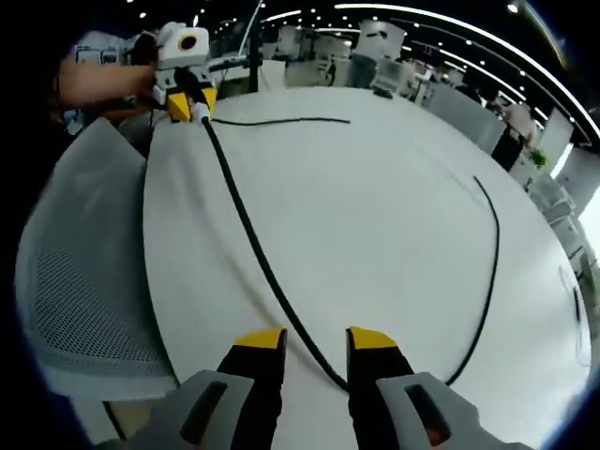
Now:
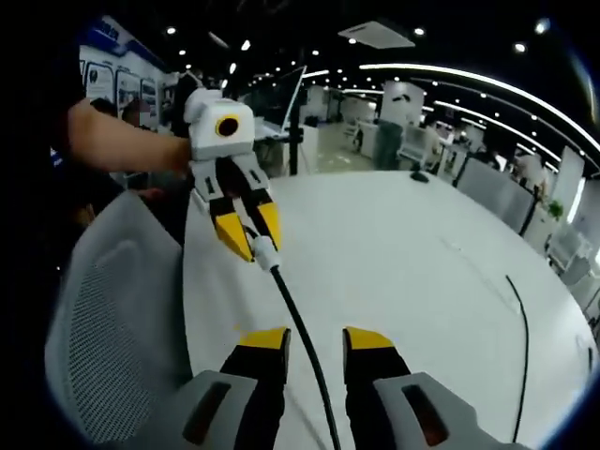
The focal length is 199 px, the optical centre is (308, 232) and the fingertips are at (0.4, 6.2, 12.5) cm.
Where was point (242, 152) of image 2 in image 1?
[197, 63]
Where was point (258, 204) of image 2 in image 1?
[202, 88]
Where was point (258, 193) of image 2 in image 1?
[204, 84]
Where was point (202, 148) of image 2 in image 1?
[166, 60]
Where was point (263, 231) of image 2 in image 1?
[202, 101]
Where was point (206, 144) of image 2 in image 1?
[170, 56]
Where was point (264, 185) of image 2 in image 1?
[209, 80]
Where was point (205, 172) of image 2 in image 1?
[166, 76]
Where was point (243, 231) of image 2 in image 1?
[188, 105]
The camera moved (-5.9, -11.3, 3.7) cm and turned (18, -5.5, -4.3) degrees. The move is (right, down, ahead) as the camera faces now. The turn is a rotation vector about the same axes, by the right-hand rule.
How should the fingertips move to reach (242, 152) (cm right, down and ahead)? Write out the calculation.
In image 1: (197, 63)
Lens distortion: too large to triangulate
Estimated depth ≈ 22.1 cm
Right of the camera ≈ -8.1 cm
Down from the camera ≈ -9.9 cm
From the fingertips = (right, down, depth) − fingertips = (-8.1, -9.9, 22.1) − (0.4, 6.2, 12.5) = (-8.5, -16.1, 9.6) cm
Is that point where the fingertips would close? no
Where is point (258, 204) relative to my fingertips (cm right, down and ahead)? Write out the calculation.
In image 1: (202, 88)
Lens distortion: too large to triangulate
Estimated depth ≈ 19.8 cm
Right of the camera ≈ -5.1 cm
Down from the camera ≈ -2.9 cm
From the fingertips = (right, down, depth) − fingertips = (-5.1, -2.9, 19.8) − (0.4, 6.2, 12.5) = (-5.5, -9.1, 7.3) cm
Is that point where the fingertips would close? no
